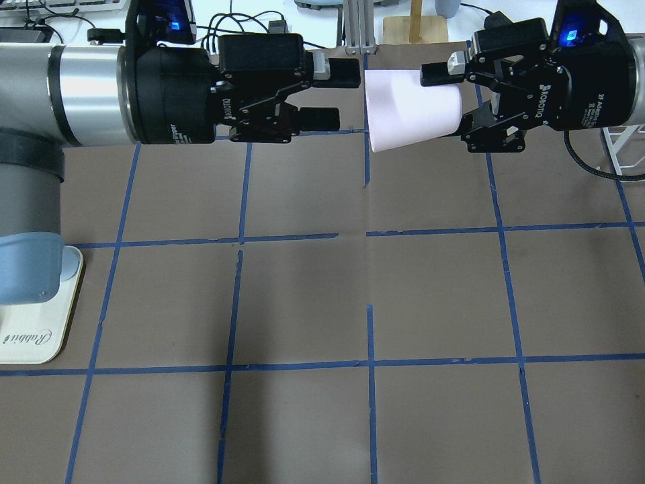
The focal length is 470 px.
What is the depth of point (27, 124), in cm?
33.3
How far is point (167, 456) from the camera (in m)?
0.742
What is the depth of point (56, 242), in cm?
34.8
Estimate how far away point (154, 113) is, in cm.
34.8
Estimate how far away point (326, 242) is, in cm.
88.3
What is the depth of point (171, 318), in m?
0.834
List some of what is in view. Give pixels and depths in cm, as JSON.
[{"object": "wooden mug tree stand", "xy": [414, 27], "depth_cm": 114.1}, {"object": "blue cup on desk", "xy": [445, 9], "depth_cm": 117.9}, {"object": "aluminium frame post", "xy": [359, 15], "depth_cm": 97.2}]
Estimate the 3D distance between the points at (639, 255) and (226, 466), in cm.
78.6
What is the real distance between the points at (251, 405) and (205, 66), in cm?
58.1
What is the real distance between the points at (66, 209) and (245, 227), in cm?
37.6
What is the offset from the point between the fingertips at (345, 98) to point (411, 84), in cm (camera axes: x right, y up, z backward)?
5.9, 1.5, -0.9
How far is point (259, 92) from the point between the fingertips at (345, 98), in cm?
8.0
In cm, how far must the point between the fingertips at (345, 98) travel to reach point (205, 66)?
11.9
